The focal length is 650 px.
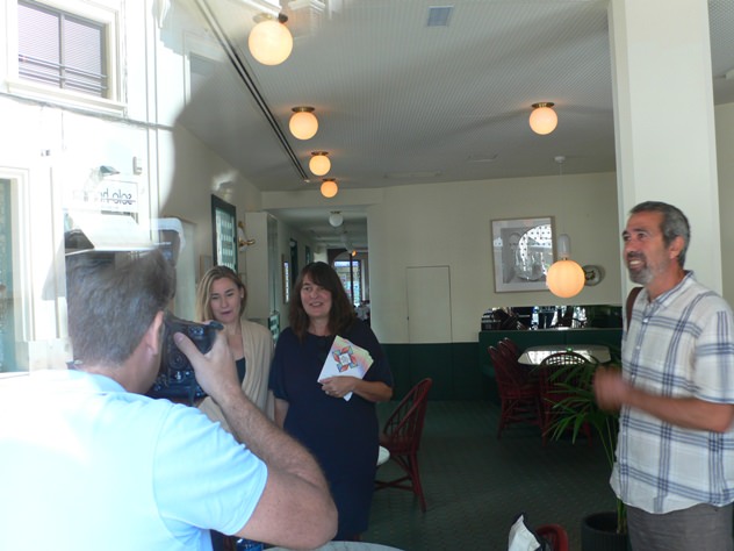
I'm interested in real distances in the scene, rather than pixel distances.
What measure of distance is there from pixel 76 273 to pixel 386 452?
10.9ft

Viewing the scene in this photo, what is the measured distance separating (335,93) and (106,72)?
2.36 meters

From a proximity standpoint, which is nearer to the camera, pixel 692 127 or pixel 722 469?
pixel 722 469

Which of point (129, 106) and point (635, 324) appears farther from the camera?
point (129, 106)

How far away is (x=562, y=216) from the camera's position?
9031mm

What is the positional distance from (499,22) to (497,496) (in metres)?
3.34

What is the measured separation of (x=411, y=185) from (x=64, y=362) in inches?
315

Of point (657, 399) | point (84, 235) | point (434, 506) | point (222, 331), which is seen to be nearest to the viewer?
point (222, 331)

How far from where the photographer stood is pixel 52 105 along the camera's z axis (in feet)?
7.97

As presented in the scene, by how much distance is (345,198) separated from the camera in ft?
30.6

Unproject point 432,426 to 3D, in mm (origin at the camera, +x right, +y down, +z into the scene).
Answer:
(757, 1734, 7500)

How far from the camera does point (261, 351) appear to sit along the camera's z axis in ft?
9.16

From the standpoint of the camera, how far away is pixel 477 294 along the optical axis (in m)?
9.10

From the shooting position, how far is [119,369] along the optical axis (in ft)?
3.51

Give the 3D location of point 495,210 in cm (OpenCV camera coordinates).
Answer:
(180, -91, 913)

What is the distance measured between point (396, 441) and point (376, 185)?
5.06m

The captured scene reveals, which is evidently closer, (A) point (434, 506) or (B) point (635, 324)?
(B) point (635, 324)

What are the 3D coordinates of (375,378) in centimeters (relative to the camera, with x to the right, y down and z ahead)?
(4, 43, 273)

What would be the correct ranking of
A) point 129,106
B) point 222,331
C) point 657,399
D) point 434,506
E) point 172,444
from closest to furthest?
point 172,444, point 222,331, point 657,399, point 129,106, point 434,506

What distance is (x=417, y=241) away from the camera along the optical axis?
9.24 meters

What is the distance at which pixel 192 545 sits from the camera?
1.02 metres

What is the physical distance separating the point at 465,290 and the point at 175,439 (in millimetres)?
8329

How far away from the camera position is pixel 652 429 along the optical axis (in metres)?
2.15
